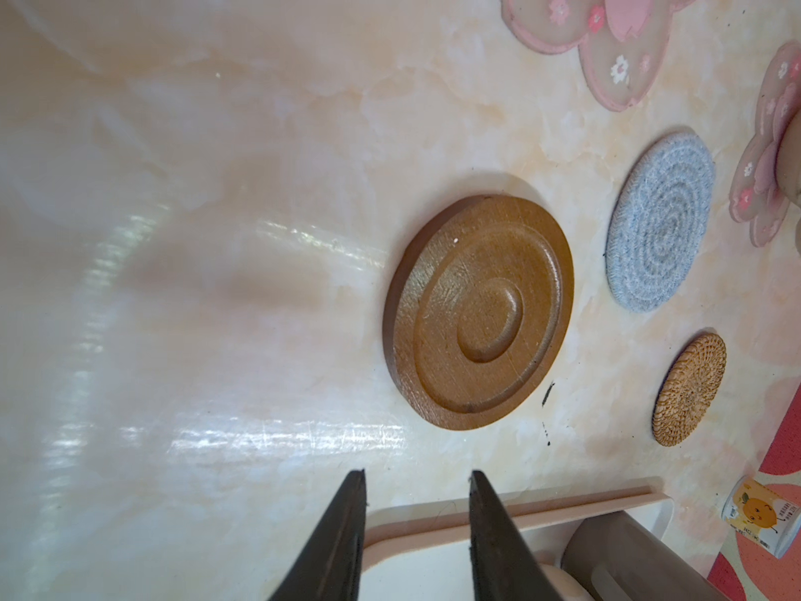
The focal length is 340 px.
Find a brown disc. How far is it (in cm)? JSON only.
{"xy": [481, 286], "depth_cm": 15.7}
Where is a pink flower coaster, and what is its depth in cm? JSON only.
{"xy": [799, 73], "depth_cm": 26.0}
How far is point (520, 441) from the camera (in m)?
0.216
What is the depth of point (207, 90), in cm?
9.8
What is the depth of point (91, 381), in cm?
10.3
